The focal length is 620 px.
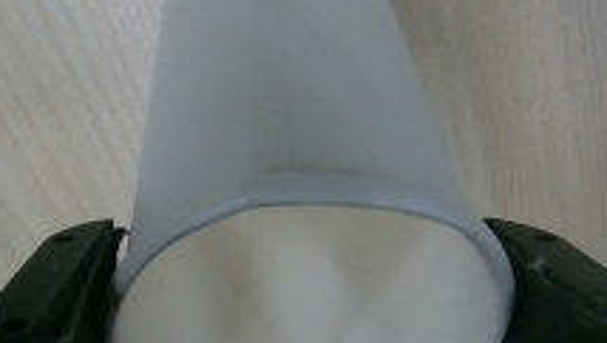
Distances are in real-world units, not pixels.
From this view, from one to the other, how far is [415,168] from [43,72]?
162 millimetres

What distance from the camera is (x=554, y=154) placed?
0.642 feet

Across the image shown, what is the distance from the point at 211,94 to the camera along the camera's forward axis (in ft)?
0.264

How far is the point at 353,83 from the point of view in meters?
0.081

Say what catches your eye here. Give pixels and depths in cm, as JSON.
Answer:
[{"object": "white paper cup", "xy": [299, 143], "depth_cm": 7.1}]

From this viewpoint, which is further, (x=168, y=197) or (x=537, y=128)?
(x=537, y=128)

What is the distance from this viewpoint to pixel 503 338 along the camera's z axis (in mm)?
88

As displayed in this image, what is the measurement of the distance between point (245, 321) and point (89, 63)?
0.128 metres

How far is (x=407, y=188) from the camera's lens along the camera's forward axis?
0.231 feet

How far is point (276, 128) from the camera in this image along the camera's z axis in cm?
7.3

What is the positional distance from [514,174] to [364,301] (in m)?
0.117

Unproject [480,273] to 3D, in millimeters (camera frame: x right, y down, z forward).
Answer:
(23, 13, 82)

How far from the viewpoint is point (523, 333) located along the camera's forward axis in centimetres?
8.4

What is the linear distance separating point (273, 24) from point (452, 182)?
0.033 meters

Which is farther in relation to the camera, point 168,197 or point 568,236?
point 568,236

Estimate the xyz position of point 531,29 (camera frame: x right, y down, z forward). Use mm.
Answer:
(63, -39, 182)

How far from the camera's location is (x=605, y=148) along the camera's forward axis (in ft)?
0.635

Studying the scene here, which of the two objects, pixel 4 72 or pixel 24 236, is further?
pixel 24 236
